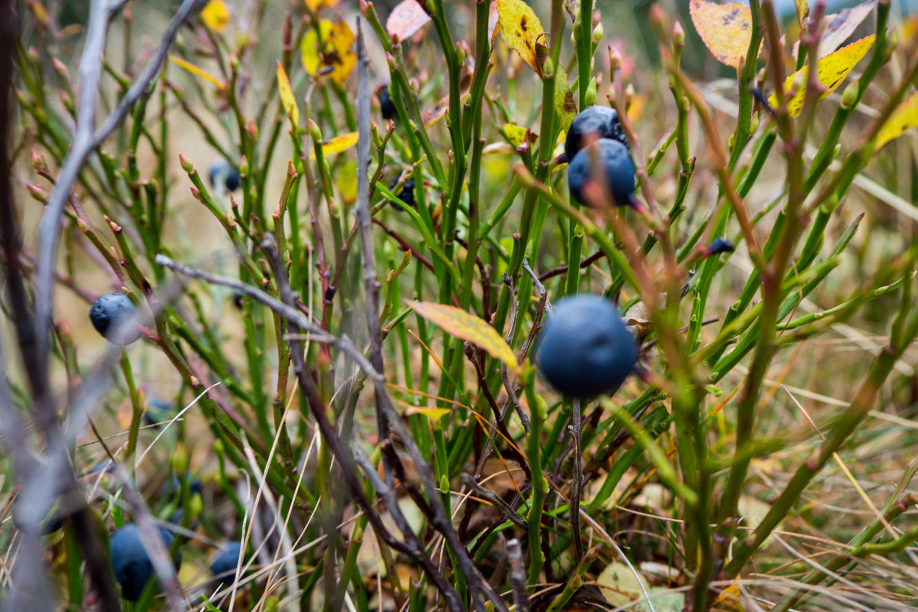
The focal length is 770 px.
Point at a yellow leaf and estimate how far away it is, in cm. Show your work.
Pixel: (466, 328)
Edges: (405, 300), (518, 364)
Size in pixels = sqrt((518 - 405)^2 + (364 - 300)^2) = 130 px
True size ≈ 1.3 cm
Distance = focal length * true size / size in pixels = 770 * 1.3 / 130 = 7.7 cm
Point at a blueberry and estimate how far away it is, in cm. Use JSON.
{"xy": [586, 347], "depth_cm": 6.9}
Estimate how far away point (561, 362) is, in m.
0.070
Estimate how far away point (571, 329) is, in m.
0.070
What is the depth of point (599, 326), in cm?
7.0
